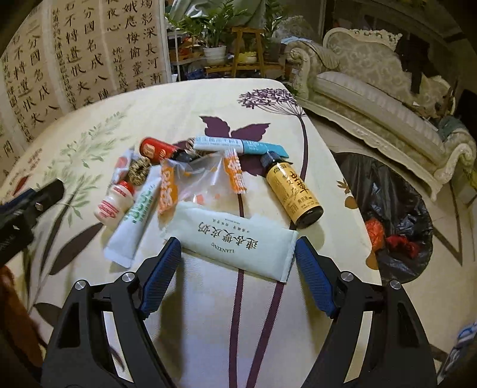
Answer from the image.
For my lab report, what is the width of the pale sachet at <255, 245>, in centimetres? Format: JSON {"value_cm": 3.3}
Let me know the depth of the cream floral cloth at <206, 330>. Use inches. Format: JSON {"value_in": 3.4}
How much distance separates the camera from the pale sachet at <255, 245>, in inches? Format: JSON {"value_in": 4.6}
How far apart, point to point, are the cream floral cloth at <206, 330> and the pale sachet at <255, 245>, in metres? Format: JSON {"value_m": 0.065}
